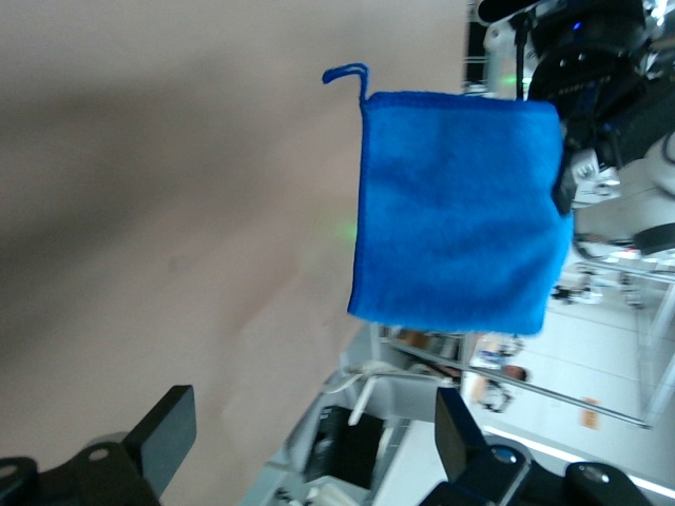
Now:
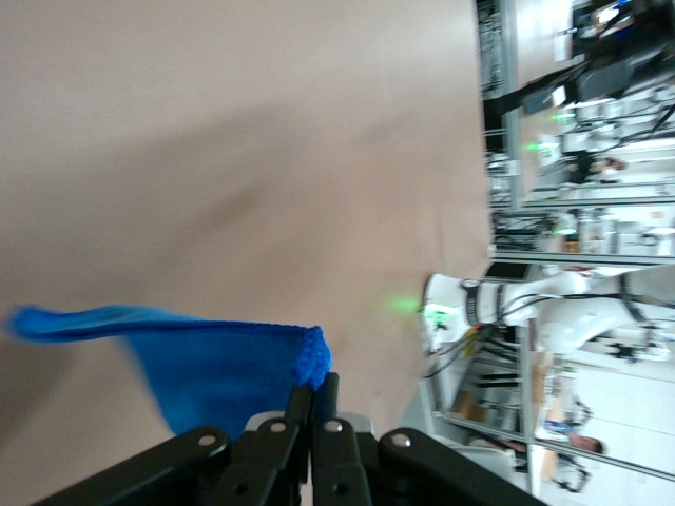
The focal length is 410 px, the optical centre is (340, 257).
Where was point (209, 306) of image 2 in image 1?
[132, 218]
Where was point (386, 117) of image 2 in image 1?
[363, 17]
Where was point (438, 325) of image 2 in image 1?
hidden
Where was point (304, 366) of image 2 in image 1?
moved
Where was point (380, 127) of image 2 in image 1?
[354, 27]
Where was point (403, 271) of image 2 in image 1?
hidden
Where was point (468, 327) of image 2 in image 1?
hidden
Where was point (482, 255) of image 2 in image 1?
hidden
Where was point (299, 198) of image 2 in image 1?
[250, 100]
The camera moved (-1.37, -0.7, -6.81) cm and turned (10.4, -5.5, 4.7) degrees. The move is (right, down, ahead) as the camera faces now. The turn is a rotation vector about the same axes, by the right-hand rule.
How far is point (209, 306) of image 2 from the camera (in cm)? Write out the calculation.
Same point in image 1: (132, 218)
Lens distortion: small
Without the rotation = (132, 218) rotated by (-10.4, 5.5, -4.7) degrees = (179, 308)
Shift in x = 179 − 209 = -30 px
Pixels from centre = 179 − 340 = -161 px
Depth = (focal length × move right − pixels from centre × move ahead) ÷ shift = (410 × (-1.37) − (-161) × (-6.81)) ÷ (-30) = (-561.7 − 1096.41) ÷ (-30) = -1658.11 ÷ (-30) = 55.3 cm
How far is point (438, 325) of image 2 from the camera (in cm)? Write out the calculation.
Same point in image 1: hidden, so can't triangulate
Estimated depth ≈ 115.1 cm
